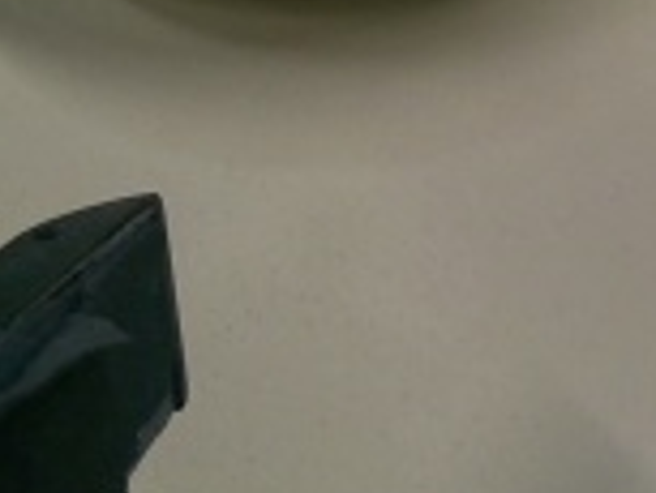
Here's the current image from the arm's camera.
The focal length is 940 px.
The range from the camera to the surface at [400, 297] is 16.8 centimeters.
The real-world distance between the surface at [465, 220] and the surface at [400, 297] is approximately 2.0 centimeters.
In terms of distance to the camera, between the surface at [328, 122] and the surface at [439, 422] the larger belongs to the surface at [328, 122].
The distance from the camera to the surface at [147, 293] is 8.3 centimeters.
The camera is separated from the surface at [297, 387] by 16.2 centimeters.
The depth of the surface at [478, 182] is 17.8 centimeters.
